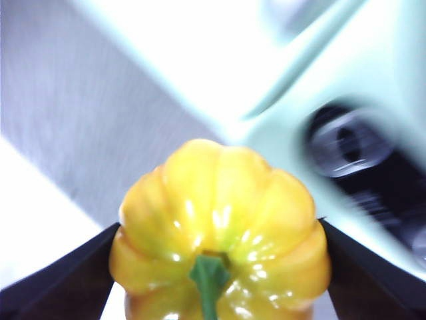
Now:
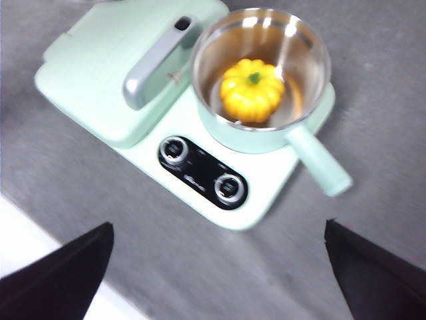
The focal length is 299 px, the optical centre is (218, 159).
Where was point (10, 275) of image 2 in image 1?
on the gripper
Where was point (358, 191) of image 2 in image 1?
out of view
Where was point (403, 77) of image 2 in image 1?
out of view
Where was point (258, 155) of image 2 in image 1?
out of view
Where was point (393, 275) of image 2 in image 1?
on the gripper
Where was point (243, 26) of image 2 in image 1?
out of view
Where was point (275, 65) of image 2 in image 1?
out of view
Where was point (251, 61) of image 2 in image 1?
out of view
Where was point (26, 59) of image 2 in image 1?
out of view
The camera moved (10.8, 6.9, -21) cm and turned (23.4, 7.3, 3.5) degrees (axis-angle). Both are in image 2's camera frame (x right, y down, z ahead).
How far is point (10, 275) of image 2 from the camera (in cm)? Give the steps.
Same point in image 1: it moves with the camera, so can't triangulate
Depth: about 8.2 cm
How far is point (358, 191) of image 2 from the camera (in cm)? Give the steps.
Same point in image 1: out of view, so can't triangulate
Depth: about 43.0 cm
